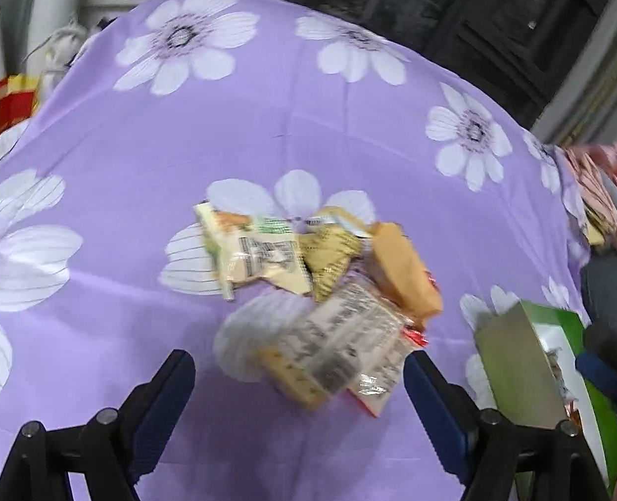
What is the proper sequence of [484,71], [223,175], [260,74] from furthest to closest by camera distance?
1. [484,71]
2. [260,74]
3. [223,175]

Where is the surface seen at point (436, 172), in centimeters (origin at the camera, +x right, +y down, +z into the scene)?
(23.7, -14.8, 51.9)

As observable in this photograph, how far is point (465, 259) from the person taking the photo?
0.386 metres

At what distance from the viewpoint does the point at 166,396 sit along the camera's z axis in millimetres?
80

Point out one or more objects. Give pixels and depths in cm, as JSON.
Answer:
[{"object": "orange packet", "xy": [406, 267], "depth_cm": 21.7}, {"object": "purple flowered cloth", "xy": [104, 198], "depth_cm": 21.9}]

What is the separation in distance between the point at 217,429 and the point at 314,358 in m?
0.074

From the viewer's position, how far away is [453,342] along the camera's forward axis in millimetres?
268

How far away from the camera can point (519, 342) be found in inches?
8.89

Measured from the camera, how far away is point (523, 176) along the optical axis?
56.6 cm

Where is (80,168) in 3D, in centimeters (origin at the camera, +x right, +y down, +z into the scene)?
(-21.9, -8.5, 22.7)

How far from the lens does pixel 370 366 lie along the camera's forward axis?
20.3 centimetres

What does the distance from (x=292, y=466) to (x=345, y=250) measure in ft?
0.518

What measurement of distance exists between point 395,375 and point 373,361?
0.021m

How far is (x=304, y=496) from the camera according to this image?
0.433ft

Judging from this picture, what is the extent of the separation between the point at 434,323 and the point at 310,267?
0.140 m

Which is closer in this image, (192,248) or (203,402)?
(203,402)

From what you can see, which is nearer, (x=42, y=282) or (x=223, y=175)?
(x=42, y=282)

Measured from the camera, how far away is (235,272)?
0.662 feet
